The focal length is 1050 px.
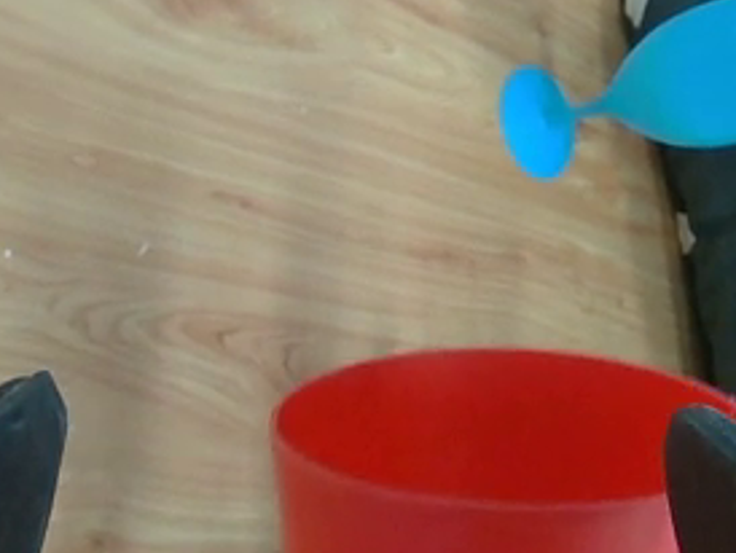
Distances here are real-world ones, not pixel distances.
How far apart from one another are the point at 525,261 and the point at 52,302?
0.32 metres

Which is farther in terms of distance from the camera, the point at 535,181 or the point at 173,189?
the point at 535,181

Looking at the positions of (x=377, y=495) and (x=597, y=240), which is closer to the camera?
(x=377, y=495)

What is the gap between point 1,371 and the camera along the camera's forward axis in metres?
0.42

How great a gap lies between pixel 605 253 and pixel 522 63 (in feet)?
0.47

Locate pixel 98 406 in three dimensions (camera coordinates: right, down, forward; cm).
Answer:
(-11.7, 5.6, 45.3)

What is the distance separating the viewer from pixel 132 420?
0.46 metres

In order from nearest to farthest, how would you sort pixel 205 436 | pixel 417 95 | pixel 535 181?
pixel 205 436, pixel 417 95, pixel 535 181

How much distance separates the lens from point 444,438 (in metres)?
0.21

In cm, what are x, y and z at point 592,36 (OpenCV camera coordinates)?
(15.9, -17.1, 74.4)

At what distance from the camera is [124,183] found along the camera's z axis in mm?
473

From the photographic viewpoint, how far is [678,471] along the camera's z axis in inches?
5.58

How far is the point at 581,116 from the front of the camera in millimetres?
682

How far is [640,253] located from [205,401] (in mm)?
388

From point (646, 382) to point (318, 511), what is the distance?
71 millimetres

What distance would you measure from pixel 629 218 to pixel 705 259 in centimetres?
6.0

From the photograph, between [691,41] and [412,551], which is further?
[691,41]

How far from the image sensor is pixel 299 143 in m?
0.55

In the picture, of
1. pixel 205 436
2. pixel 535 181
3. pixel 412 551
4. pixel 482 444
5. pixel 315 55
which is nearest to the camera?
pixel 412 551

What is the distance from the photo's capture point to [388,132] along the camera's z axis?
1.944 ft

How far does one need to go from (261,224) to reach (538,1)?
11.54 inches

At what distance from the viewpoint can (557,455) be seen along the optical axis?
20.5 cm

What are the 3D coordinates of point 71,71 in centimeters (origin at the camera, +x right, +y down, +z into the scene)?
(-13.1, -9.1, 46.1)
